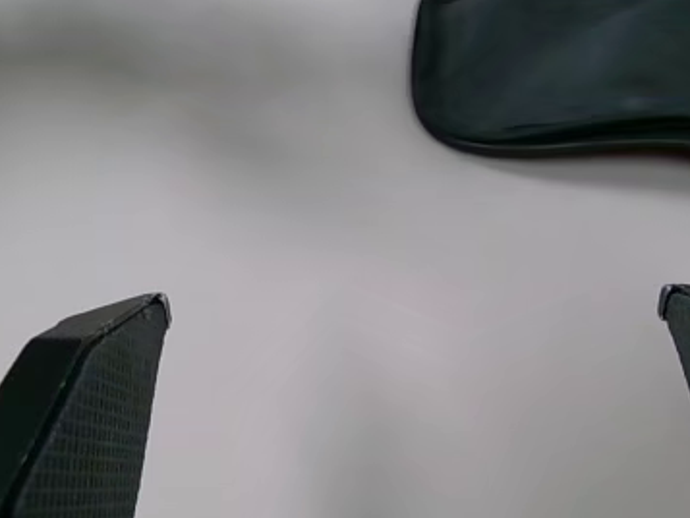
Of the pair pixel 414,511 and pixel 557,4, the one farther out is pixel 557,4.
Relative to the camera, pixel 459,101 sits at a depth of 263 millimeters.
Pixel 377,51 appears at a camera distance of 293 millimeters.
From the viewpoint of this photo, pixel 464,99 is 263 millimeters away.
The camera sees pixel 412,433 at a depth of 185 millimeters.
